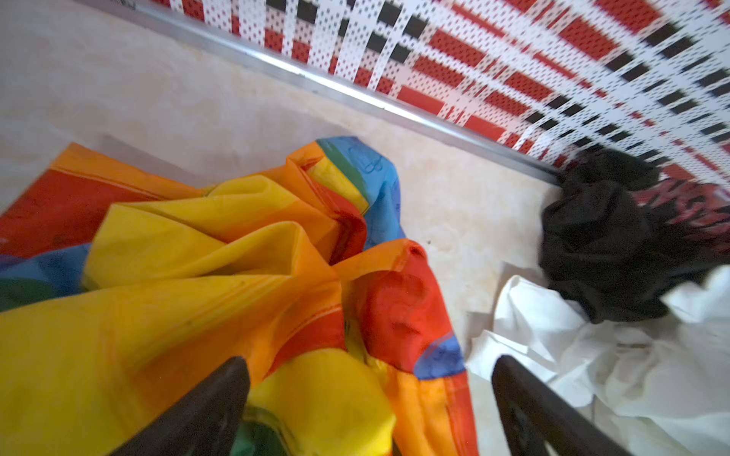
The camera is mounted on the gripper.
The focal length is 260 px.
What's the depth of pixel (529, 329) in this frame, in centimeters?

~28.6 centimeters.

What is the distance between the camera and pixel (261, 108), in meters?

~0.254 meters.

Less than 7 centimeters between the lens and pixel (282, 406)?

No.

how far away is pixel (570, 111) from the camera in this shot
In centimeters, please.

~36.5 centimeters.

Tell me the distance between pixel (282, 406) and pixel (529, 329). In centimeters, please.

~27.8 centimeters.

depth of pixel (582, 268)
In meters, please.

~0.312 meters.

